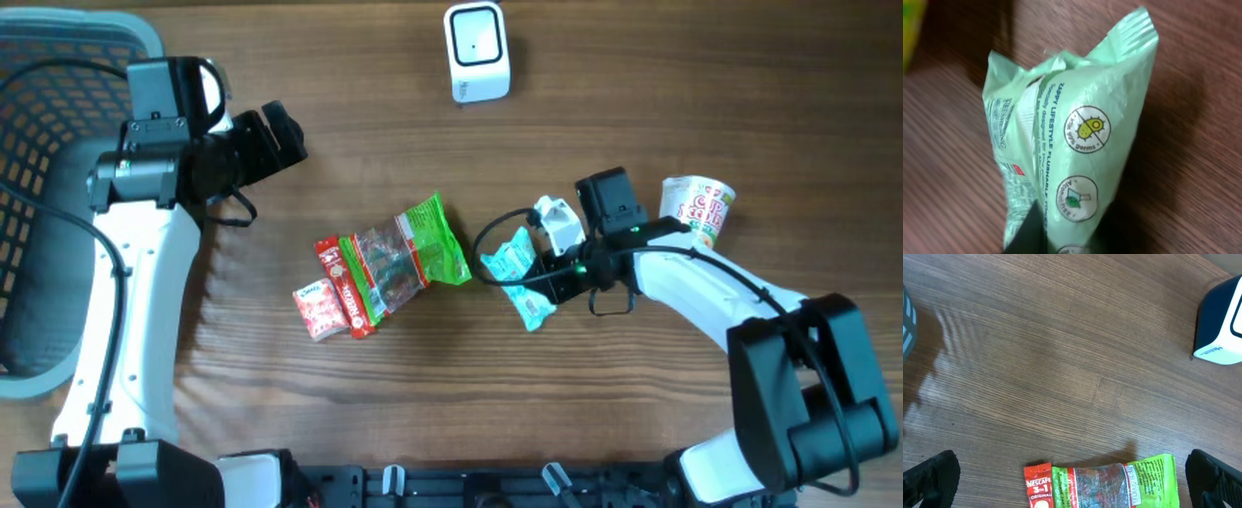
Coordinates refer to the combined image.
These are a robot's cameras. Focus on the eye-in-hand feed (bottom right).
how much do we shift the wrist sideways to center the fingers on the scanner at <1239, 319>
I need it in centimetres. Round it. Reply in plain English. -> It's 24 cm right.
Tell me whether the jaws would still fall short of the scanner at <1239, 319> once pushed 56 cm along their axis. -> No
